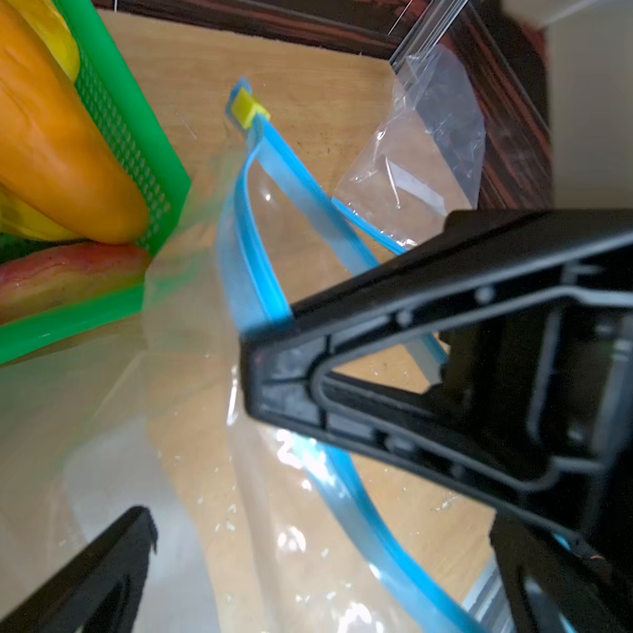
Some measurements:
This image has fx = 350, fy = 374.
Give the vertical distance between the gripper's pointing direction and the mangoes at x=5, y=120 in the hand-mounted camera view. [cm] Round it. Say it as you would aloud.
nine centimetres up
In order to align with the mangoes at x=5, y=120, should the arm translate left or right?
left
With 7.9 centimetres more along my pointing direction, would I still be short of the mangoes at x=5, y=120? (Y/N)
Y
